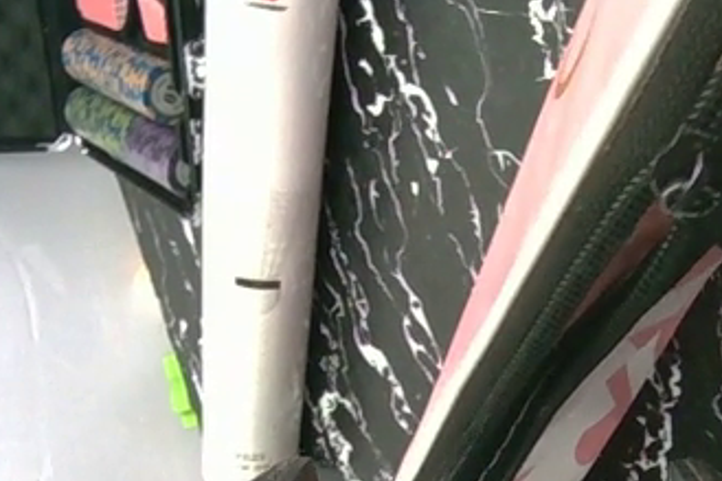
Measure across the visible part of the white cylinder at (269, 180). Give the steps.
Actual size ≈ 6.3 cm
Endpoints: (203, 179), (319, 181)
Size in pixels = √((319 − 203)² + (181 − 179)²) = 116 px
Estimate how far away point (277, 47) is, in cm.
46.8
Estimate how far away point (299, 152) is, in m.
0.515
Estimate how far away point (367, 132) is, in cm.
50.8
